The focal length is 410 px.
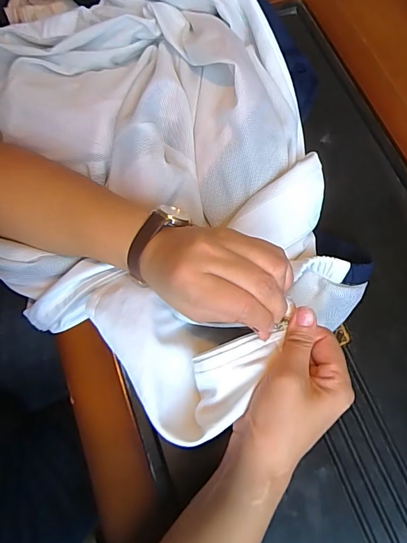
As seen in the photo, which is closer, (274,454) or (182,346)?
(274,454)

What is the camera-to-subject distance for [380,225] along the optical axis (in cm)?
44.2

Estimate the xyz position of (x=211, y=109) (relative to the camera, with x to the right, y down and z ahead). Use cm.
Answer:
(0.8, -16.9, 41.2)

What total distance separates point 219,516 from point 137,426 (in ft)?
0.396

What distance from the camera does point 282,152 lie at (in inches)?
15.60

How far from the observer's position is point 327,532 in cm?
36.0

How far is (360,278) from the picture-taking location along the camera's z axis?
38.9 centimetres

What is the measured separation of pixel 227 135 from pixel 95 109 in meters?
0.136

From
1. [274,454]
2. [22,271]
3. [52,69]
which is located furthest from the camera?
[52,69]

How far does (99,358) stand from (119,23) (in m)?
0.352

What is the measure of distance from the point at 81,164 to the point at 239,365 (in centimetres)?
26.0

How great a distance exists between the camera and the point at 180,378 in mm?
338

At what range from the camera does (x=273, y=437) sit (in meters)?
0.282

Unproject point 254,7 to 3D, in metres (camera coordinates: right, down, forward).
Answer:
(0.056, -0.289, 0.421)

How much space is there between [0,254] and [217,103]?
0.258m

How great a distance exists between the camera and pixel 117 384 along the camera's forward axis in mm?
393

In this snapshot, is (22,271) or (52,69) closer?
(22,271)

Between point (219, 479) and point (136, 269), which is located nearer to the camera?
point (219, 479)

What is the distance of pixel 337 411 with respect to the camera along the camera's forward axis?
0.957 feet

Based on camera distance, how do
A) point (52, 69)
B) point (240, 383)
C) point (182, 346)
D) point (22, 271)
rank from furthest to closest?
point (52, 69)
point (22, 271)
point (182, 346)
point (240, 383)

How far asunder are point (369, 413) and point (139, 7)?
49.4 centimetres

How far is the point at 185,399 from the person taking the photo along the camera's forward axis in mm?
336

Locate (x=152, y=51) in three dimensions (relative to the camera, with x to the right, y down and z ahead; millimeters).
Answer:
(-59, -255, 457)
